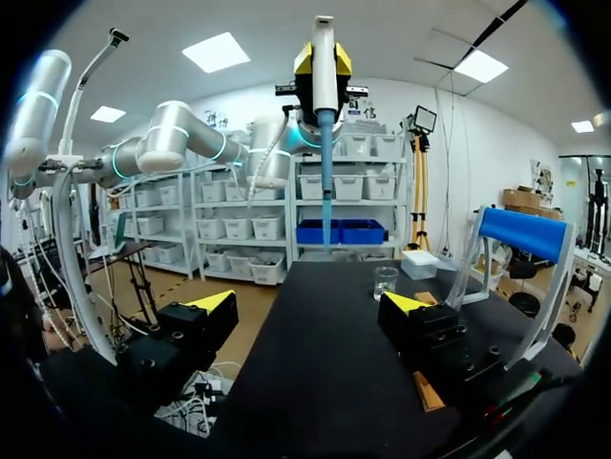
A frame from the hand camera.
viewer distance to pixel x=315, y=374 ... 272 millimetres
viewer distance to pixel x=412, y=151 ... 1791 millimetres
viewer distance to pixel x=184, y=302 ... 1668 millimetres
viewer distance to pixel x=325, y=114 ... 173 millimetres
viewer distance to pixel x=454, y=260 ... 2396 millimetres
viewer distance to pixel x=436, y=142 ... 2157 millimetres
